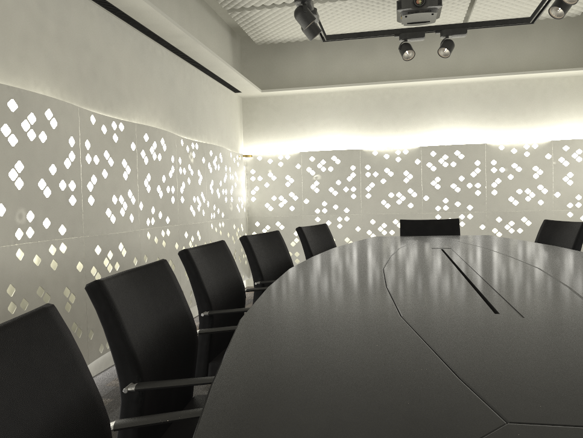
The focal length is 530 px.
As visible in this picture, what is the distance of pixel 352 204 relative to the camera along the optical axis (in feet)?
17.7

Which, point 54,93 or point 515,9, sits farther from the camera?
point 515,9

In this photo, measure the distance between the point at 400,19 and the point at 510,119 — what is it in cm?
177

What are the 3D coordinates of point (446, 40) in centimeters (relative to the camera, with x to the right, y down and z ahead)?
(107, -124, 371)

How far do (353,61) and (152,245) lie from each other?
121 inches

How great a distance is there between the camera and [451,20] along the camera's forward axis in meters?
4.84

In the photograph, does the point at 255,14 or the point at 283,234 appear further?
the point at 283,234

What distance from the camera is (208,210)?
14.7 ft

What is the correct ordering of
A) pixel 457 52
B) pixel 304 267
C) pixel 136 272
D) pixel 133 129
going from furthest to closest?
pixel 457 52
pixel 133 129
pixel 304 267
pixel 136 272

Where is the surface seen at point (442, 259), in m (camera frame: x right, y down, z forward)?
(0.62, 0.16, 2.20)

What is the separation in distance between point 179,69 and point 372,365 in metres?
3.67

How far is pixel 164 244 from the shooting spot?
3762 mm

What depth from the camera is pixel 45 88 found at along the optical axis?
251 centimetres

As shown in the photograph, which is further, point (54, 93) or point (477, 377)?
point (54, 93)

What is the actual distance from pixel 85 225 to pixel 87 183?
0.22m

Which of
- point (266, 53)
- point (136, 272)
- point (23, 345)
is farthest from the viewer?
point (266, 53)

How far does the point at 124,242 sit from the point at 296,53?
3300 mm

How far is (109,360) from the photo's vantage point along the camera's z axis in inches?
119

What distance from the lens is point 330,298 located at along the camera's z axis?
138 cm

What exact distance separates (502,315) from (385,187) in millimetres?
4234

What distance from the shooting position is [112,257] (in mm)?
2930

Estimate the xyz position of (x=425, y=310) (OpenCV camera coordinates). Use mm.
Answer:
(301, 205, 1199)

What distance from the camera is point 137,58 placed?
3410 millimetres
